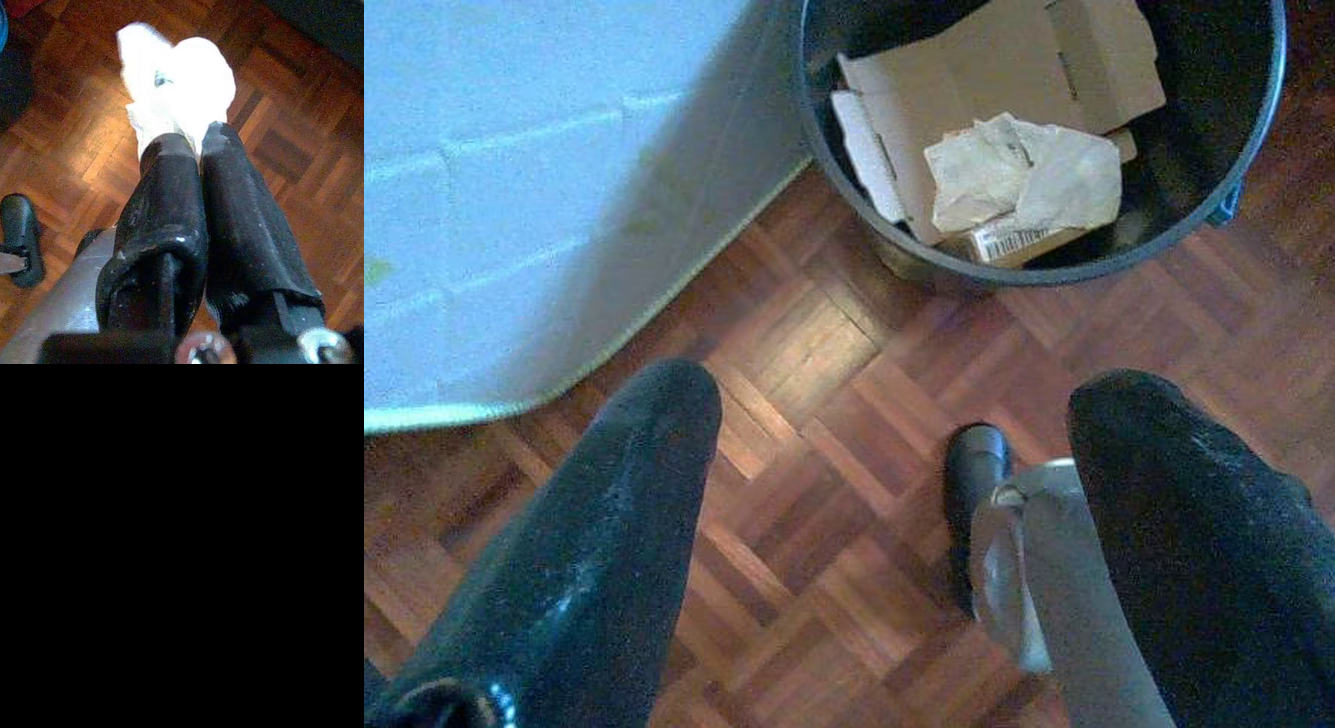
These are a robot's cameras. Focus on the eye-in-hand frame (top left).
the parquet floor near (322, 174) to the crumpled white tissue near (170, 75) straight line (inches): 27.8
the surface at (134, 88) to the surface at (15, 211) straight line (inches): 24.3
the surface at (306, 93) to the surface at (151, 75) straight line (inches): 27.1
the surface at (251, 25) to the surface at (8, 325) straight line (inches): 32.8
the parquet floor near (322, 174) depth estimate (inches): 28.2
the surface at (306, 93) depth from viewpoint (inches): 27.3
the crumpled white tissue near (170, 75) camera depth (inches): 3.7
